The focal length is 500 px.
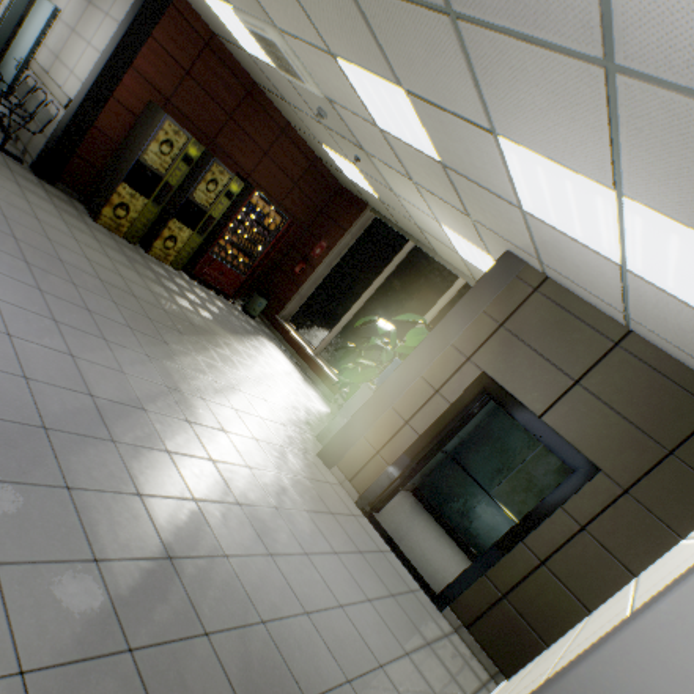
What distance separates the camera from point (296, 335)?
35.1ft

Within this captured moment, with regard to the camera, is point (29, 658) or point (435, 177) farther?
point (435, 177)

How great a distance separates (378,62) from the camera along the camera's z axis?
14.2ft

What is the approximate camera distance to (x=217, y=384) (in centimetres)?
579

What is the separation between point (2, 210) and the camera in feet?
17.6

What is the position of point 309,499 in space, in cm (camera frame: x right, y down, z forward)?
(-40, 157, 497)

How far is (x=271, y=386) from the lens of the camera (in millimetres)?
7406

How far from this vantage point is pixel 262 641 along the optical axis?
9.02ft

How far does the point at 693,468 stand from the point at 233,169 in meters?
8.28

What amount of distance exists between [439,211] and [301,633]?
5.41 meters

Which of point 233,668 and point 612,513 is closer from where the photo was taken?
point 233,668

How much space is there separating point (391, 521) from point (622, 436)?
2.77 metres

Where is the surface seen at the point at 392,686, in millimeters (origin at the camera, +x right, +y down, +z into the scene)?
(317, 2394, 3331)

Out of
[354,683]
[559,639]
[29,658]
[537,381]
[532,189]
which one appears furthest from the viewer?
[537,381]

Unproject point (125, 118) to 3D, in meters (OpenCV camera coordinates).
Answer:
(-3.44, -3.45, 7.87)

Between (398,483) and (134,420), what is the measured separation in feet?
10.7

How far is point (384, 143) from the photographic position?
6.16 m

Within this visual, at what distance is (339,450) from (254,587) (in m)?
3.11

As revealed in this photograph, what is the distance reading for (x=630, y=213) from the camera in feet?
11.1

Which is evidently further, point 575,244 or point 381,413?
point 381,413

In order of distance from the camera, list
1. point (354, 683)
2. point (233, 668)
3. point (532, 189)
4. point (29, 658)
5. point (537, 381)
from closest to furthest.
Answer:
point (29, 658) → point (233, 668) → point (354, 683) → point (532, 189) → point (537, 381)

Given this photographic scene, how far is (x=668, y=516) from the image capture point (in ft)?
14.8

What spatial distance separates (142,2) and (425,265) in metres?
5.96
